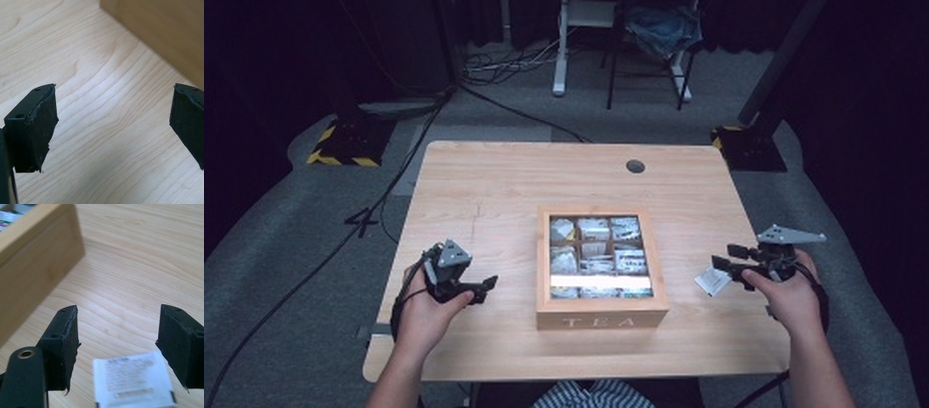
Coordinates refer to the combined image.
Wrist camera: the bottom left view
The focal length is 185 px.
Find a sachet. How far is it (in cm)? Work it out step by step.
Pixel: (132, 379)
Edge pixels: (93, 384), (170, 378)
Apparent size = √((170 - 93)² + (384 - 378)²) = 77 px
Physical size ≈ 7.1 cm
Depth = focal length · physical size / apparent size = 185 · 7.1 / 77 = 17.1 cm
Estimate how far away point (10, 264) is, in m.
0.171
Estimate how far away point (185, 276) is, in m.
0.235
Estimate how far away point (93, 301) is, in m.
0.225
